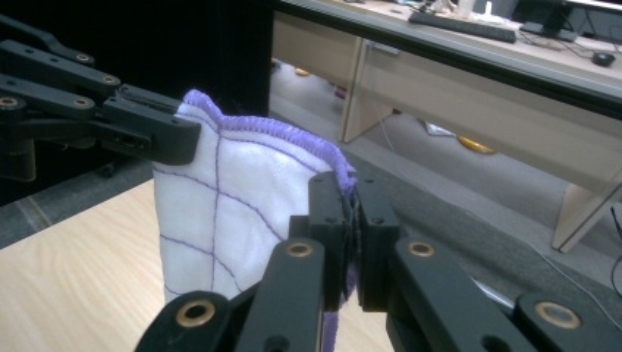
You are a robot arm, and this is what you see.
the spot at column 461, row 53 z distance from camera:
3.1 ft
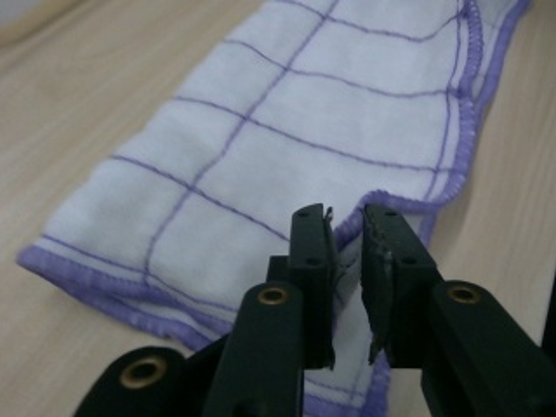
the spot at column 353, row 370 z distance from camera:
0.4 ft
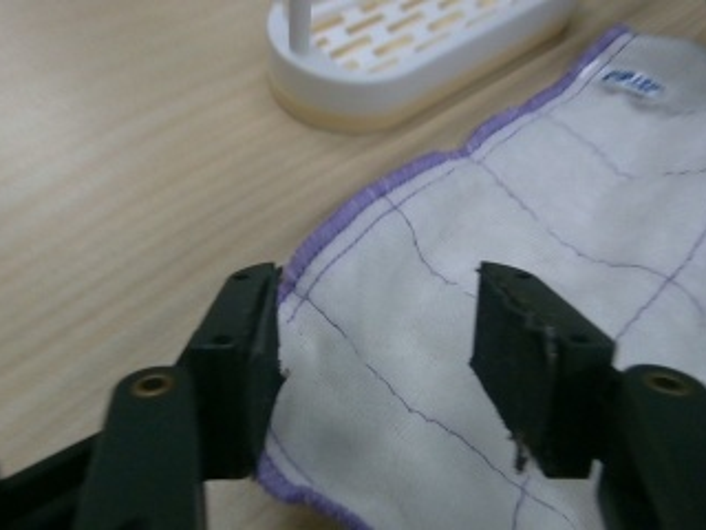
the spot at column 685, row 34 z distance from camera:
0.8 ft
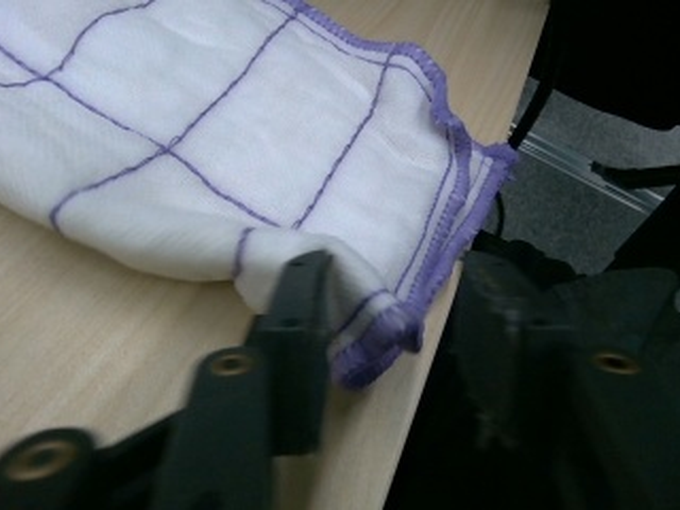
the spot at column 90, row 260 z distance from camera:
0.4 ft
